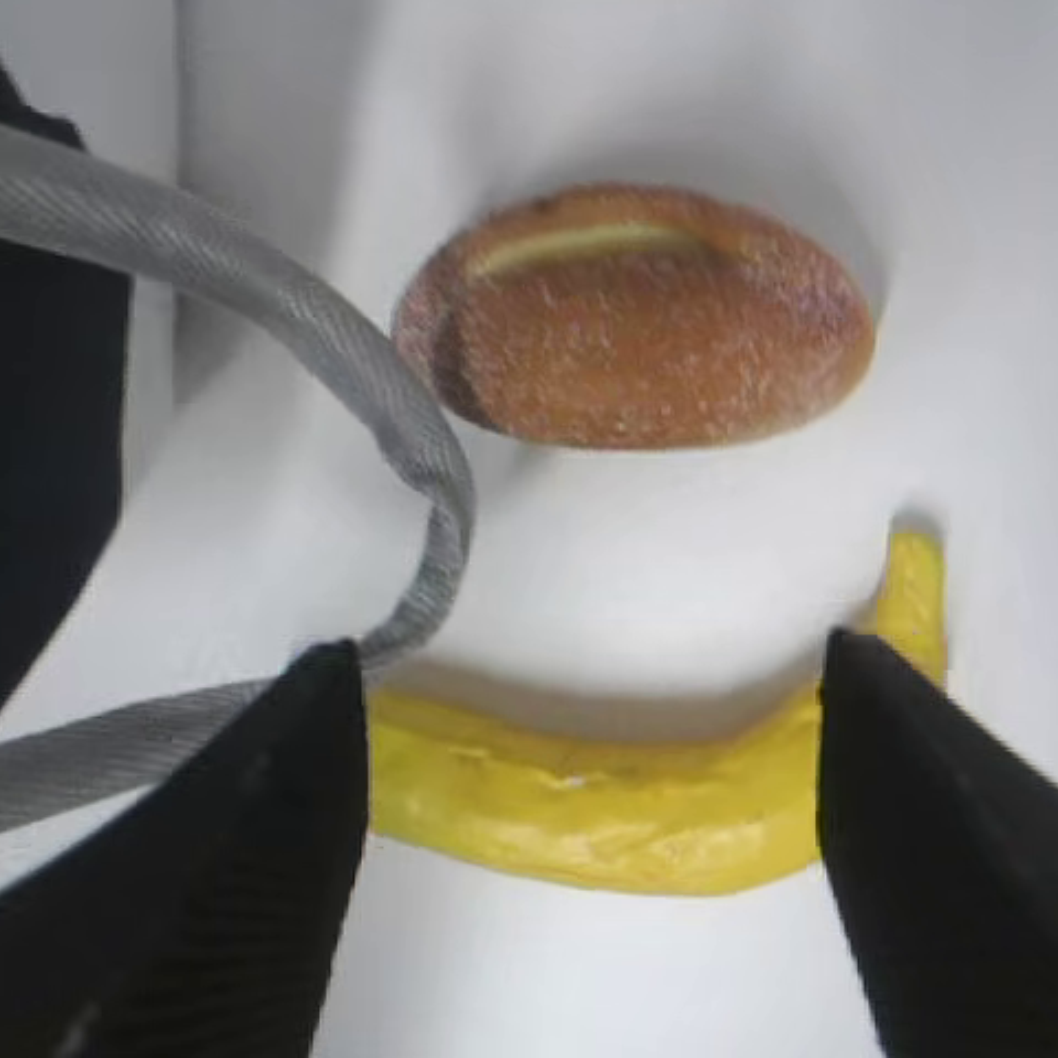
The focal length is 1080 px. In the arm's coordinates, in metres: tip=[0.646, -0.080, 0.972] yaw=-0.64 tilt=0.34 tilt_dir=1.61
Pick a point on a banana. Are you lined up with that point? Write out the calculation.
Banana: pixel (679, 816)
Going straight down, the gripper lands at: (719, 474)
Gap right in the picture ≈ -0.006 m
Gap up in the picture ≈ -0.081 m
Picture right, in the arm's axes = (cos(yaw), sin(yaw)) = (cos(-0.64), sin(-0.64)) = (0.802, -0.597)
Picture up, in the arm's axes = (-sin(yaw), cos(yaw)) = (0.597, 0.802)
Move = gap right × picture right + gap up × picture up = -0.006 × (0.802, -0.597) + (-0.081) × (0.597, 0.802) = (-0.053, -0.061) m
Goal = tip + move = (0.646, -0.080) + (-0.053, -0.061) = (0.593, -0.141) m
Length of the move = √((-0.053)² + (-0.061)²) = 0.081 m
Lined up (within 0.02 m)? 0.081 ≥ 0.02, so no
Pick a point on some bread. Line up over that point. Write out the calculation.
Bread: pixel (607, 314)
Going straight down, the gripper lands at: (719, 474)
Gap right in the picture ≈ -0.021 m
Gap up in the picture ≈ 0.044 m
Picture right, in the arm's axes = (cos(yaw), sin(yaw)) = (cos(-0.64), sin(-0.64)) = (0.802, -0.597)
Picture up, in the arm's axes = (-sin(yaw), cos(yaw)) = (0.597, 0.802)
Move = gap right × picture right + gap up × picture up = -0.021 × (0.802, -0.597) + 0.044 × (0.597, 0.802) = (0.009, 0.048) m
Goal = tip + move = (0.646, -0.080) + (0.009, 0.048) = (0.655, -0.032) m
Length of the move = √(0.009² + 0.048²) = 0.049 m
Lined up to begin with (within 0.02 m)? 0.049 ≥ 0.02, so no
